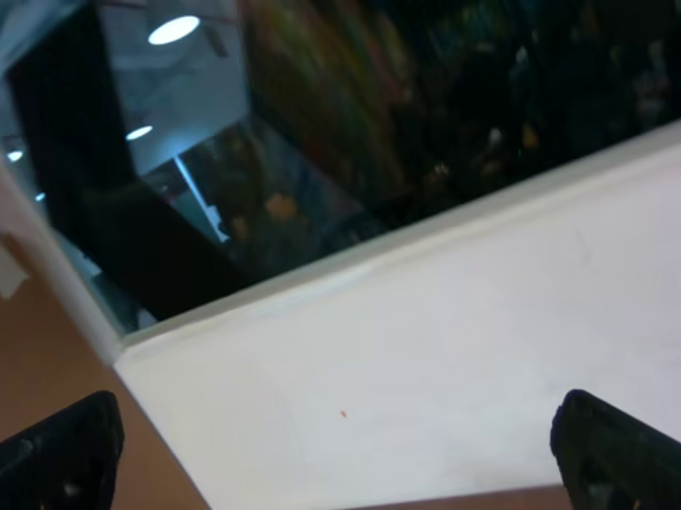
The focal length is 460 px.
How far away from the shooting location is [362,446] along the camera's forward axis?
66.3 centimetres

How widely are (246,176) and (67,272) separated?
0.359 metres

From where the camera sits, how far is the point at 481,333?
545mm

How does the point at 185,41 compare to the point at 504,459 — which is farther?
the point at 504,459

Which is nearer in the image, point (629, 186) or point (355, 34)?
point (629, 186)

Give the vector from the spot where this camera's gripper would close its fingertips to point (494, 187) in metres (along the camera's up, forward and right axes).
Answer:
(0.110, 0.426, 0.176)

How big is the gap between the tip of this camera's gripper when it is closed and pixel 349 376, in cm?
54.5

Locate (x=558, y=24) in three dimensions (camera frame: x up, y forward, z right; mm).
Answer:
(227, 454, 214)

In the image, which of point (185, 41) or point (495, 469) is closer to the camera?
point (185, 41)

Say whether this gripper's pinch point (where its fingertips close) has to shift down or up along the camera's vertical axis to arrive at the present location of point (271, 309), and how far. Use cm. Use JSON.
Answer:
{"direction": "down", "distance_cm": 4.0}

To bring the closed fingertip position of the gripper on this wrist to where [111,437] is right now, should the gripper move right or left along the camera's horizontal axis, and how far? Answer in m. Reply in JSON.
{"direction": "left", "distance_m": 0.044}

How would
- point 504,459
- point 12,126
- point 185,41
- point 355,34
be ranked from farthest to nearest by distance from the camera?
point 12,126 > point 504,459 > point 185,41 > point 355,34

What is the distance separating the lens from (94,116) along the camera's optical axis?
0.627m

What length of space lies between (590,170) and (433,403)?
1.101ft

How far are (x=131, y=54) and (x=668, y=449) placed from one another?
2.181 ft

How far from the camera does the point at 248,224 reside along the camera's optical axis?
62.7 centimetres

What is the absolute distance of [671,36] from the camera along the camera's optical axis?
43.1 centimetres

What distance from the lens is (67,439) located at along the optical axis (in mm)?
78

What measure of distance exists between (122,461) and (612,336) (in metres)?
0.715

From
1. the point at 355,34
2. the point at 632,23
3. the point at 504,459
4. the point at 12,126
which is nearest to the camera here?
the point at 632,23

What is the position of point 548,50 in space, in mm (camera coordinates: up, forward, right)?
(206, 463, 208)

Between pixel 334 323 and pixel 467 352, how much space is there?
169 millimetres

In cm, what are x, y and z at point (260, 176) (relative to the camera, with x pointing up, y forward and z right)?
(10.2, 59.5, -10.4)

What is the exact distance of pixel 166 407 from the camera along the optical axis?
0.760 m

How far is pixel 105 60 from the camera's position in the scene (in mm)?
591

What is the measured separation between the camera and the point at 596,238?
0.472 m

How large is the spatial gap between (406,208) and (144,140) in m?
0.367
